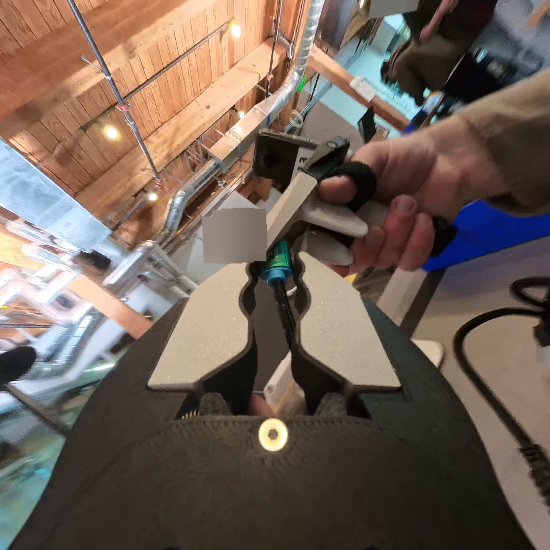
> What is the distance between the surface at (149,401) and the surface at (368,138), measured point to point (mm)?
2891 mm
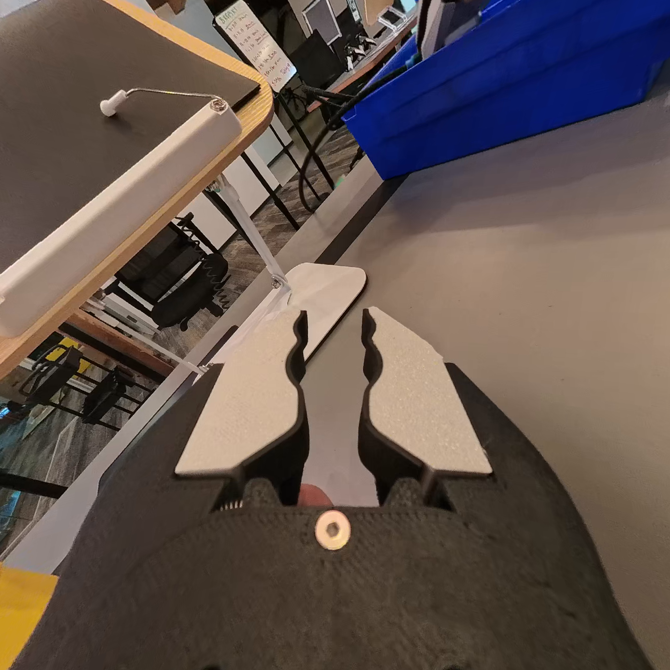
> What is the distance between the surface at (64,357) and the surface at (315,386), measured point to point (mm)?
2070 mm
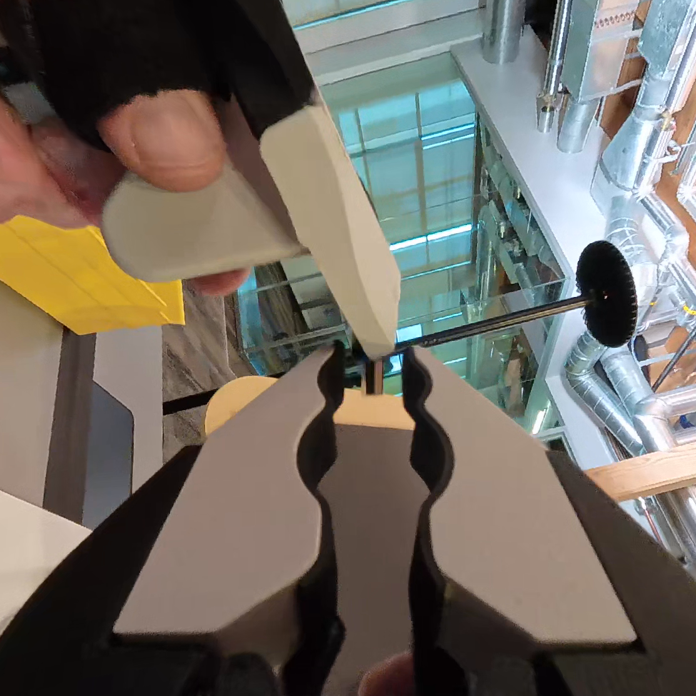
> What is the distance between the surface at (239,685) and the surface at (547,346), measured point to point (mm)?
4359 mm
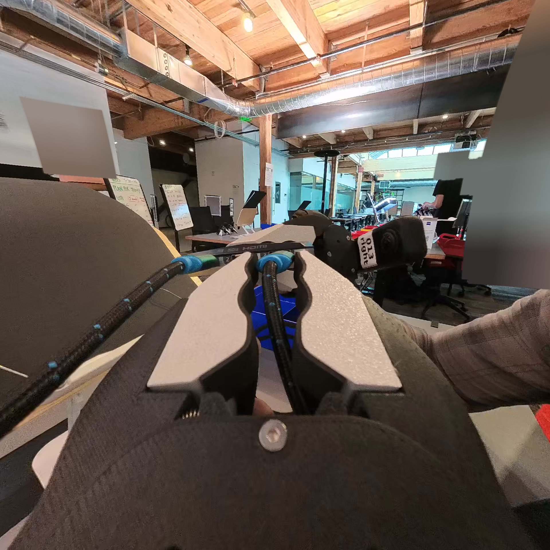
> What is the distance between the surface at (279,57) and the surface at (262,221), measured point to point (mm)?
2728 mm
